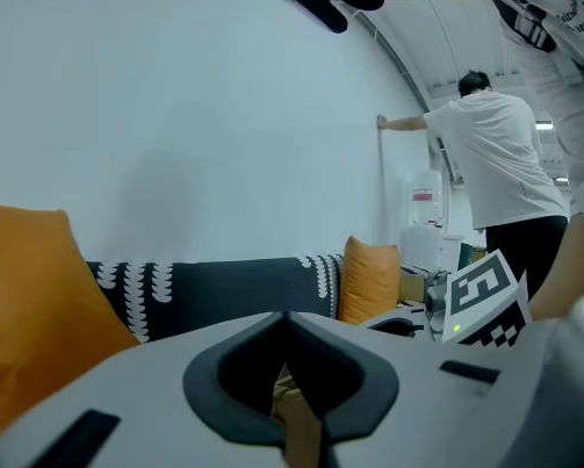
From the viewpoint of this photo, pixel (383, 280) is 680 millimetres away.
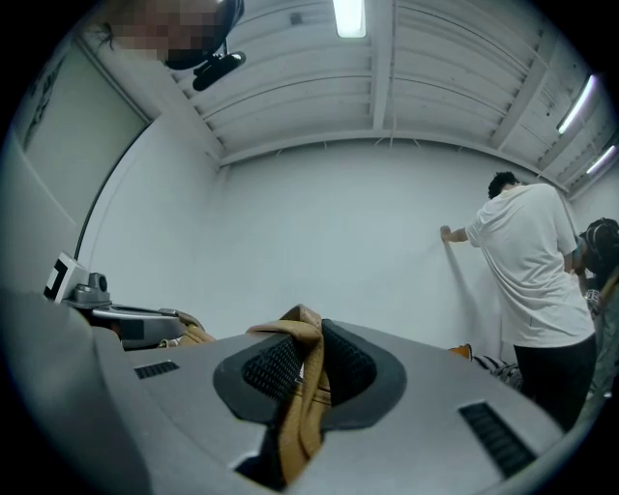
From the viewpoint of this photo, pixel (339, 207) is 1275 millimetres away.
